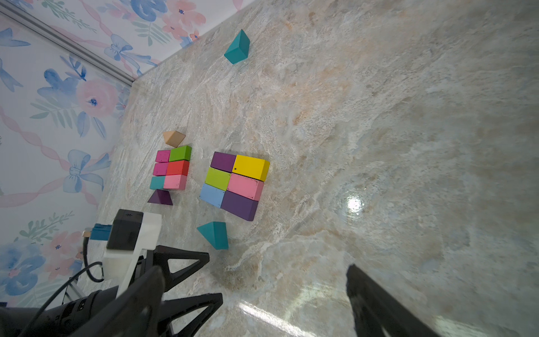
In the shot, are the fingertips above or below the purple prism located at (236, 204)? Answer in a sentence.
In the shot, the fingertips are below the purple prism located at (236, 204).
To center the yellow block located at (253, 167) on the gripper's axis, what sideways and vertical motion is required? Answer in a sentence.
To line the gripper up with the yellow block located at (253, 167) in its own frame, it should move 0.9 centimetres left and 4.5 centimetres down.
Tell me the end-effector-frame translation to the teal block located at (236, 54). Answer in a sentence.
Travel 4.7 centimetres left, 11.1 centimetres up and 38.4 centimetres forward.
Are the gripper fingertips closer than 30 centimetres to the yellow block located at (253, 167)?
Yep.
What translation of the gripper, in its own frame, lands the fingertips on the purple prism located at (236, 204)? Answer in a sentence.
Measured from the fingertips in the gripper's frame, the purple prism located at (236, 204) lies 3.6 centimetres left, 9.5 centimetres down and 18.4 centimetres forward.
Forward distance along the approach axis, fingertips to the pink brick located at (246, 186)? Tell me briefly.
Roughly 19.4 centimetres.
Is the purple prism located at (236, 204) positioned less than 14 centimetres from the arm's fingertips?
Nope.
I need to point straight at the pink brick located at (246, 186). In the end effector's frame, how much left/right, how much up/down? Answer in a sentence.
The alignment correction needed for the pink brick located at (246, 186) in the end effector's frame is 2.1 centimetres left and 7.0 centimetres down.
